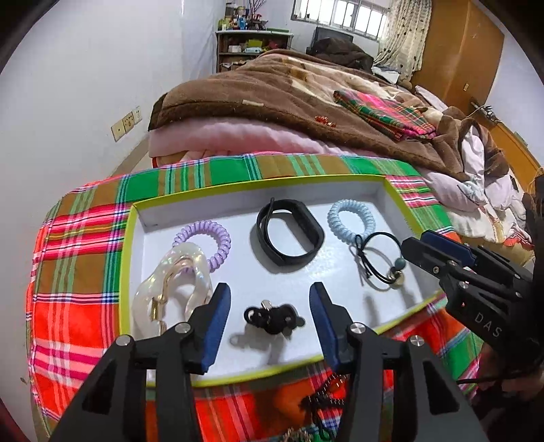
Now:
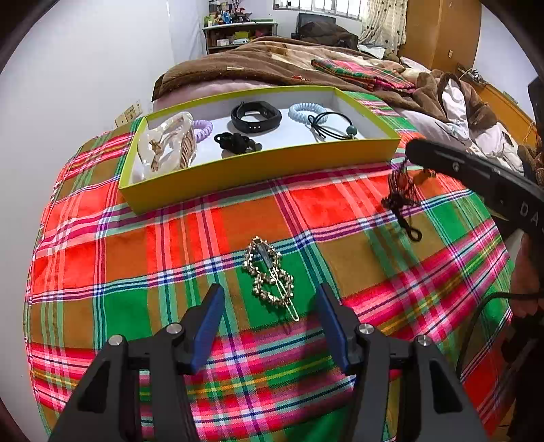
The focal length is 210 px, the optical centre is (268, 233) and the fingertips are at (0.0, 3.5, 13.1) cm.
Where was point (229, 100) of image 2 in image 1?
[253, 191]
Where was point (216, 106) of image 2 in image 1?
[235, 197]
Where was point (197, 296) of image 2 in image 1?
out of view
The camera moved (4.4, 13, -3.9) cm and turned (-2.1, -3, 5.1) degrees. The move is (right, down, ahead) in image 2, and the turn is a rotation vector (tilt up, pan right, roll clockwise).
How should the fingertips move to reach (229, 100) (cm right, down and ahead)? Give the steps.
Match in image 1: (253, 191)
Lens distortion: too large to triangulate
Depth by eye ≈ 23.3 cm
Right of the camera ≈ -5.2 cm
Down from the camera ≈ -17.7 cm
From the fingertips = (right, down, depth) − fingertips = (-5.2, -17.7, 23.3) − (0.0, 3.5, 13.1) = (-5.2, -21.2, 10.2) cm
Between the fingers? no
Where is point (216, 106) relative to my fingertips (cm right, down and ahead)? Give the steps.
Match in image 1: (235, 197)
Lens distortion: too large to triangulate
Depth by eye ≈ 23.4 cm
Right of the camera ≈ -7.0 cm
Down from the camera ≈ -16.8 cm
From the fingertips = (right, down, depth) − fingertips = (-7.0, -16.8, 23.4) − (0.0, 3.5, 13.1) = (-7.0, -20.3, 10.3) cm
Between the fingers? no
